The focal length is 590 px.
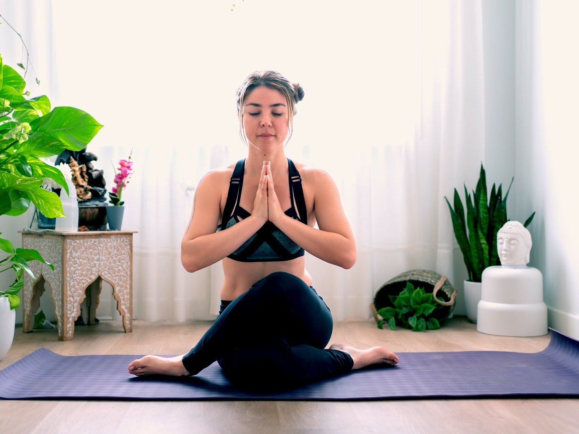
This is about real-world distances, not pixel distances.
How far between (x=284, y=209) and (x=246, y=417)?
80 cm

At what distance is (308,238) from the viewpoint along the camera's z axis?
196cm

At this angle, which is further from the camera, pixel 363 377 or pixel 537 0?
pixel 537 0

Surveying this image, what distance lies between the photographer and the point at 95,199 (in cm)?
312

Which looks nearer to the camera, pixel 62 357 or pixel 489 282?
pixel 62 357

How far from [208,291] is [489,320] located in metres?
1.55

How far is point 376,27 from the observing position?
3.53m

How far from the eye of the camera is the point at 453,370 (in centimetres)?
216

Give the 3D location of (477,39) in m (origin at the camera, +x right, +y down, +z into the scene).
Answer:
(1.10, -1.04, 3.49)

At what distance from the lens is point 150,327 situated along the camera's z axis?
322 cm

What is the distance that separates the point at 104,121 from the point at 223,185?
161 centimetres

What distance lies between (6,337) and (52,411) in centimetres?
83

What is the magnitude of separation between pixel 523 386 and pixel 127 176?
87.4 inches

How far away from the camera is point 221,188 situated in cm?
214

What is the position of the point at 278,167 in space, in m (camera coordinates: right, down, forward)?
(-0.04, -0.19, 2.20)

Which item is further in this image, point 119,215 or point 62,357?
point 119,215

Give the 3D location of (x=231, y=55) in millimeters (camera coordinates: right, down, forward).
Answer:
(-341, -955, 3453)

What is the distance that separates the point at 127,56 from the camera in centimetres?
343

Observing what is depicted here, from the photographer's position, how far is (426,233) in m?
3.56

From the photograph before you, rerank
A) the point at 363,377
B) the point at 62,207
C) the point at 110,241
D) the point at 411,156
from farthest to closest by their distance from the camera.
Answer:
the point at 411,156 > the point at 110,241 > the point at 62,207 > the point at 363,377

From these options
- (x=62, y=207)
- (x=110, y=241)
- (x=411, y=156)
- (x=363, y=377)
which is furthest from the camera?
(x=411, y=156)

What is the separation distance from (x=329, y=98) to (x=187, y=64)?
2.86 feet

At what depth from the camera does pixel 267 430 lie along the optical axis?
1.52 m
